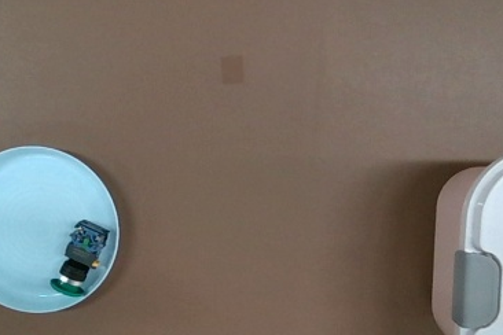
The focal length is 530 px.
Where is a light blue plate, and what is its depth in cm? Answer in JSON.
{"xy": [19, 205], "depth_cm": 59.5}
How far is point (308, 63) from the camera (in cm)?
57.8
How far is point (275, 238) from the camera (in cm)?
59.6
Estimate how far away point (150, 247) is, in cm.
59.9
